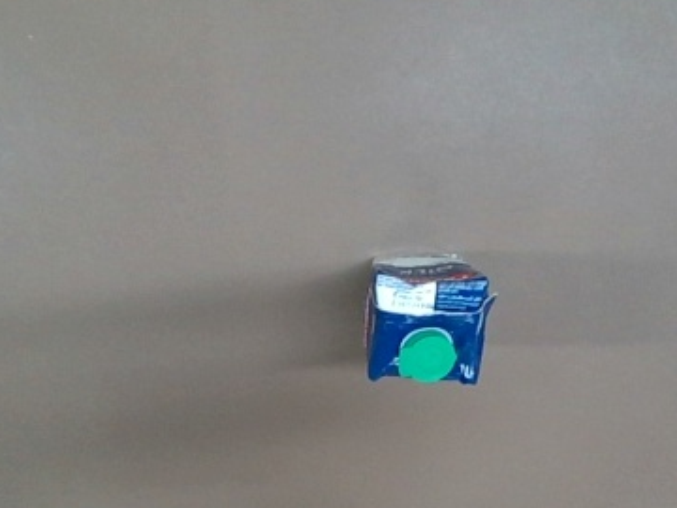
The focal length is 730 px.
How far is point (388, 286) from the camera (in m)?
0.423
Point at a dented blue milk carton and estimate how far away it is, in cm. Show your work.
Pixel: (427, 301)
Opposite edges: (367, 315), (483, 319)
Apparent size = √((483 - 367)² + (319 - 315)²) = 116 px
Physical size ≈ 6.8 cm
Distance from the camera = focal length × physical size / apparent size = 730 × 6.8 / 116 = 42.8 cm
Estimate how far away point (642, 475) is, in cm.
64.7
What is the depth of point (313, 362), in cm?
64.0
